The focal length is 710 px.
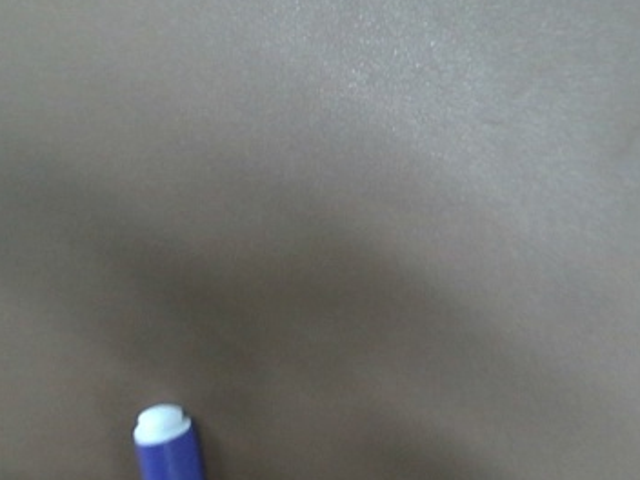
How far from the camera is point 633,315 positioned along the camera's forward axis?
0.570 ft

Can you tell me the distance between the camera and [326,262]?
0.577 feet

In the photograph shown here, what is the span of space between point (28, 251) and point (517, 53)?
12.9cm

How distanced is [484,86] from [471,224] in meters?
0.032

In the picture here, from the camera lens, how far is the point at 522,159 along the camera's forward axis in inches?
6.70

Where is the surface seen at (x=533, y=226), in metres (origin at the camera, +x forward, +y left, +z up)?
(0.172, -0.051, 0.003)

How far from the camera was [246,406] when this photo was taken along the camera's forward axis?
0.597 ft

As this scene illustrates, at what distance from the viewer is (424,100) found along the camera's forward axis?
6.68 inches

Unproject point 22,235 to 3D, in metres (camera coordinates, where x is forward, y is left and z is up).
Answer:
(0.179, 0.077, 0.001)

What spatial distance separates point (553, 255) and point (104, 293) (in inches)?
4.44

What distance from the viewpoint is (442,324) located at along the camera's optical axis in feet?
0.578

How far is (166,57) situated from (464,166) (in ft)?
0.248

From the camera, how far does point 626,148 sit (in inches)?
6.64

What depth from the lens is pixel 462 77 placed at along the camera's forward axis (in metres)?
0.168

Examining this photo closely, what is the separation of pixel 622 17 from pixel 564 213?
0.045 metres

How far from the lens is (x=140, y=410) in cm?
18.4

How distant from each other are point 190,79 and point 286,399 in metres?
0.083

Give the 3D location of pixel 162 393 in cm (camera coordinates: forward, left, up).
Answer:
(18.3, 4.2, -4.1)
